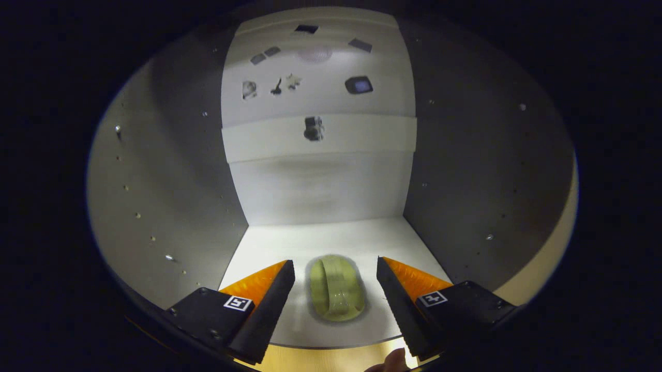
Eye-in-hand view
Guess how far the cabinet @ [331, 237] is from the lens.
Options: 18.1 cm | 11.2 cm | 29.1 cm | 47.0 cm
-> 29.1 cm
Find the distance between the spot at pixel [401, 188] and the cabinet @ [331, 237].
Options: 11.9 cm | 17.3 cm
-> 17.3 cm
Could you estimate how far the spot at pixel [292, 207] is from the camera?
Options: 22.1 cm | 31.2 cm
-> 31.2 cm
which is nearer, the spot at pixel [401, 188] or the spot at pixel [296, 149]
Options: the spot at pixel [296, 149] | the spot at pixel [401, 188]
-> the spot at pixel [296, 149]
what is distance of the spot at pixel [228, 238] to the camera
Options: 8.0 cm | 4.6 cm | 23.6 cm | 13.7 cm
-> 23.6 cm
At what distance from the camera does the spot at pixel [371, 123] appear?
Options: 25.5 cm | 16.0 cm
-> 25.5 cm
